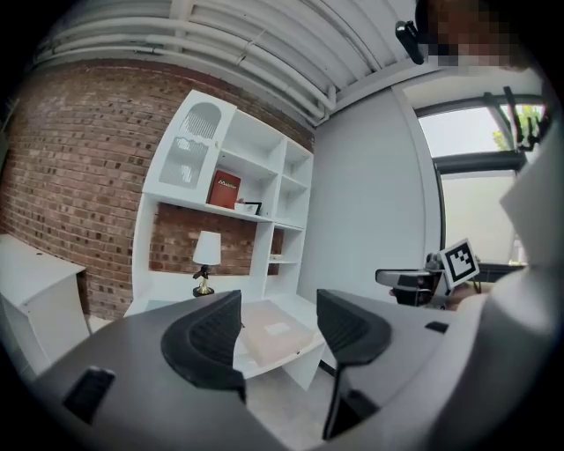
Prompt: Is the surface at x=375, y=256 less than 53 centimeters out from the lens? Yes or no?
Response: no

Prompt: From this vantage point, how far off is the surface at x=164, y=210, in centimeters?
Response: 71.2 centimeters

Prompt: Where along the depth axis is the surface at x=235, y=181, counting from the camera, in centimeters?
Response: 86.7 centimeters

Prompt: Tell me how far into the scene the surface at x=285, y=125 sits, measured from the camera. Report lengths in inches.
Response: 51.1 inches

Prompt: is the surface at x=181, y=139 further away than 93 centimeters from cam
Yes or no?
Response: no

